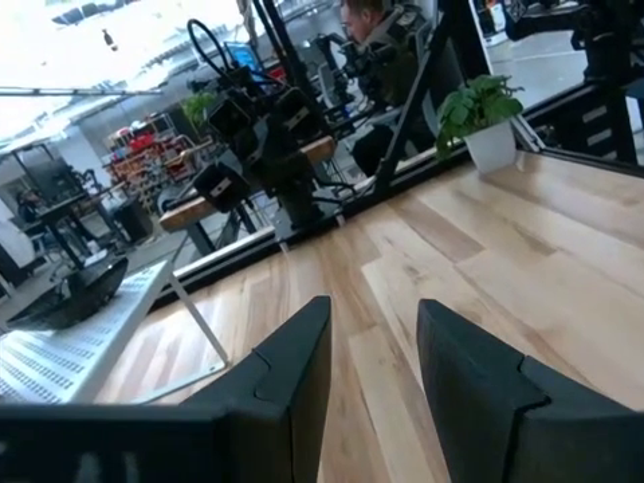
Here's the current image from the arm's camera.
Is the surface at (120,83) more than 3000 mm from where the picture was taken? Yes
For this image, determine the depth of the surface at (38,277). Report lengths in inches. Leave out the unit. 164.1
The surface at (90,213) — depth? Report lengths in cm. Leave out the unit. 422.3
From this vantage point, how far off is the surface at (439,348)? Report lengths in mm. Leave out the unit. 88
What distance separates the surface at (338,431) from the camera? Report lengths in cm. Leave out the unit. 35.4
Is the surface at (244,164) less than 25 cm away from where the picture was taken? No
